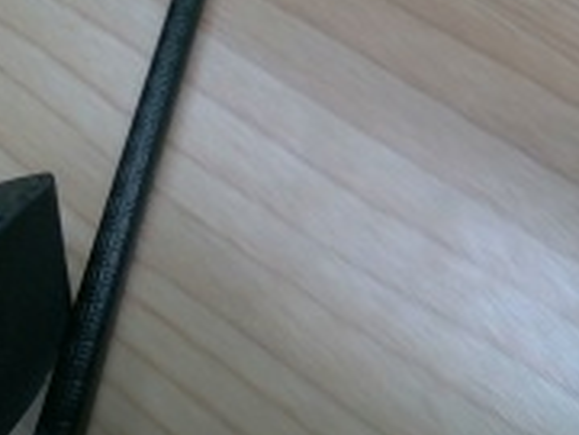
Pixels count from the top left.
- depth to the thin black rod at (149,130): 107 millimeters.
- 3D dist pixel (365,75) to the thin black rod at (149,130): 34 millimeters.
- 3D dist pixel (11,27) to pixel (287,333): 67 millimeters.
